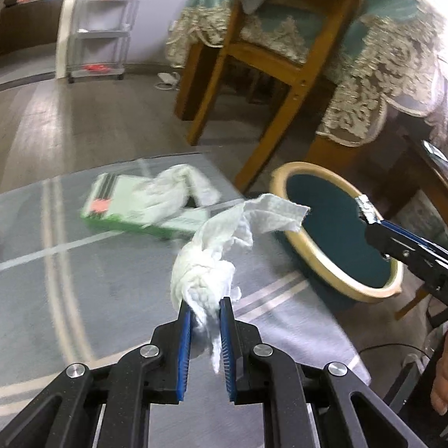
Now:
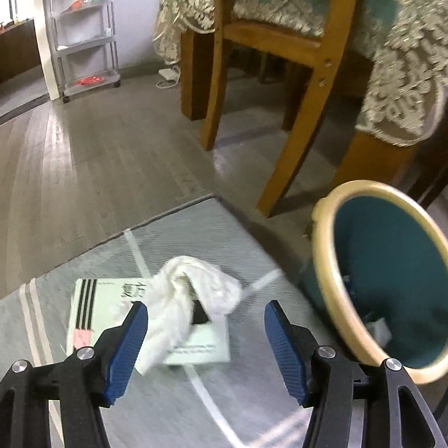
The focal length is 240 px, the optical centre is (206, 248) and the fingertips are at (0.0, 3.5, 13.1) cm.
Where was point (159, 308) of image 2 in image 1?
[166, 187]
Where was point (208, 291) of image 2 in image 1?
[199, 187]
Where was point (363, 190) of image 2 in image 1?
[310, 170]
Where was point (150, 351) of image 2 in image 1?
[154, 212]
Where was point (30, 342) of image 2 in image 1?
[45, 214]
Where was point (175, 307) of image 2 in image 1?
[176, 190]
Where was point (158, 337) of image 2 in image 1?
[161, 205]
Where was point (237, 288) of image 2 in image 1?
[217, 193]
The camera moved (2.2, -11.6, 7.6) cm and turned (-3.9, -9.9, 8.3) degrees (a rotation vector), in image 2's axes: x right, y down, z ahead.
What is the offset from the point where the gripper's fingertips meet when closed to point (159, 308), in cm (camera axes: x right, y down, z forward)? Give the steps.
Same point in image 1: (166, 187)
Lens distortion: small
With the camera's turn undone = (166, 187) rotated by (3.9, 9.9, -8.3) degrees = (198, 174)
Shift in y = 174 - 308 = -134 px
Pixels from centre = 174 - 248 = -74 px
Depth = (focal length × move down - pixels from centre × move ahead) / shift = (240 × (-11.6) - (-74) × 7.6) / (-134) = (-2784 - (-562.4)) / (-134) = -2221.6 / (-134) = 16.6 cm
Right of the camera ≈ -3.3 cm
Down from the camera ≈ 4.3 cm
Offset = (right, down, depth) - fingertips = (-3.3, 4.3, 16.6) - (0.0, 3.5, 13.1) = (-3.3, 0.8, 3.5) cm
Would the fingertips close on that exact spot? no
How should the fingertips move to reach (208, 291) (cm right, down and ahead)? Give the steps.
Same point in image 1: (199, 187)
Lens distortion: small
With the camera's turn undone = (199, 187) rotated by (3.9, 9.9, -8.3) degrees = (231, 167)
Shift in y = 167 - 291 = -124 px
Pixels from centre = 167 - 248 = -81 px
Depth = (focal length × move down - pixels from centre × move ahead) / shift = (240 × (-11.6) - (-81) × 7.6) / (-124) = (-2784 - (-615.6)) / (-124) = -2168.4 / (-124) = 17.5 cm
Right of the camera = (x - centre x) × depth / focal length = (208 - 206) × 17.5 / 240 = 0.1 cm
Down from the camera = (y - centre y) × depth / focal length = (291 - 248) × 17.5 / 240 = 3.1 cm
Offset = (right, down, depth) - fingertips = (0.1, 3.1, 17.5) - (0.0, 3.5, 13.1) = (0.1, -0.4, 4.4) cm
Would the fingertips close on that exact spot? no
